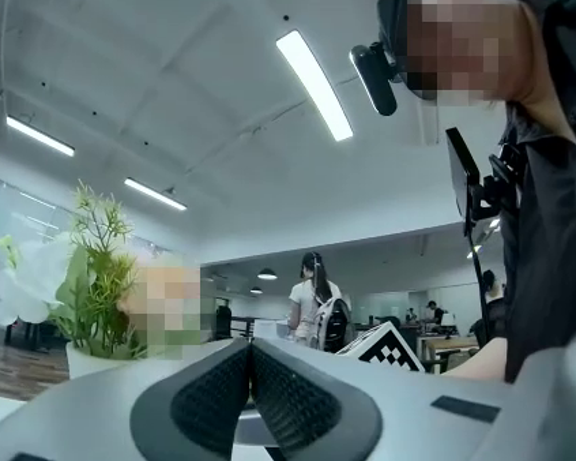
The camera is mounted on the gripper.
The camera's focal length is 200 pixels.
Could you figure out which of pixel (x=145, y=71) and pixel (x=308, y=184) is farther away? pixel (x=308, y=184)
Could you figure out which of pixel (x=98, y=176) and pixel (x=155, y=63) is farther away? pixel (x=98, y=176)
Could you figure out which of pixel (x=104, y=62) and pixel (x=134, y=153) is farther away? pixel (x=134, y=153)
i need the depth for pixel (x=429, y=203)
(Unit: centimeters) ~279 centimeters
